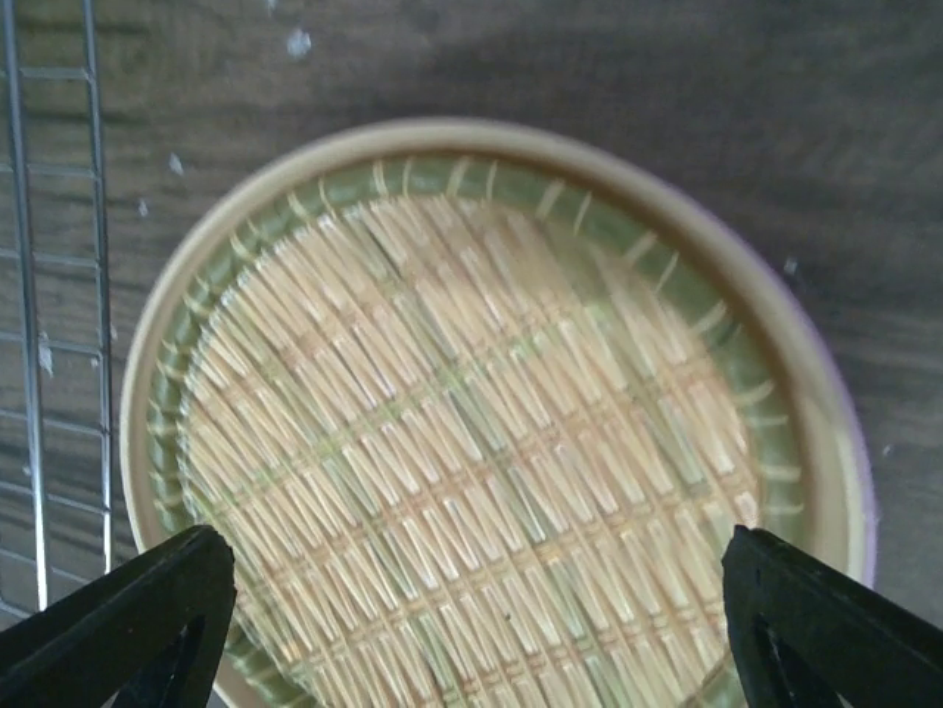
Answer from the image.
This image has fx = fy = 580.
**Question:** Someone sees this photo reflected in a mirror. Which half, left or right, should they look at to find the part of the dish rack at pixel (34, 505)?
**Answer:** right

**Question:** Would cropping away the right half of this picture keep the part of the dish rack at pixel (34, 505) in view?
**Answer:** yes

